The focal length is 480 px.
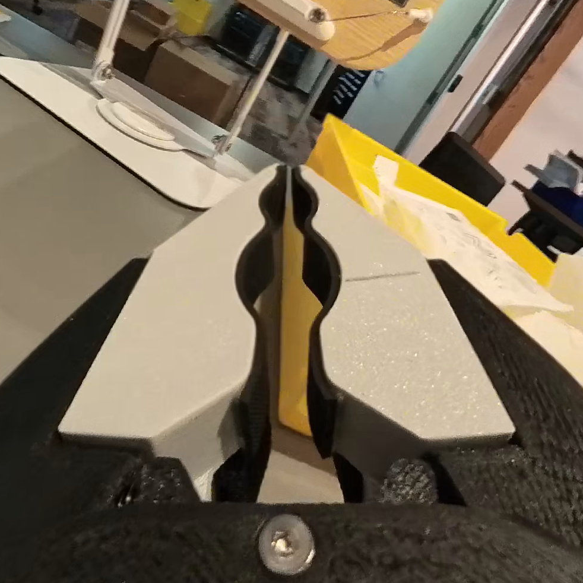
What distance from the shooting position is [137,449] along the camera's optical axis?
0.068 m

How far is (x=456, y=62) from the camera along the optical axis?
12.296ft

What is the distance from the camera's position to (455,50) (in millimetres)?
3795

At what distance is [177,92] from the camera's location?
105.26 inches

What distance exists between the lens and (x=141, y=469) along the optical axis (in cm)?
6.6

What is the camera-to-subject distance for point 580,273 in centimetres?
32.2

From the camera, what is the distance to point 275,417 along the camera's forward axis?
240 millimetres

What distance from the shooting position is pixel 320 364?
77mm

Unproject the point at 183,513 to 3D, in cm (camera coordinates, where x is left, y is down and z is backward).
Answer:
(1.2, 2.3, -5.8)

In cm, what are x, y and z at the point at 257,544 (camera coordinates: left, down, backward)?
(0.3, 2.6, -5.6)

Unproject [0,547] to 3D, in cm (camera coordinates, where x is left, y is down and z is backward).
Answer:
(3.2, 2.7, -5.9)

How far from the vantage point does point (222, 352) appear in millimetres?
79
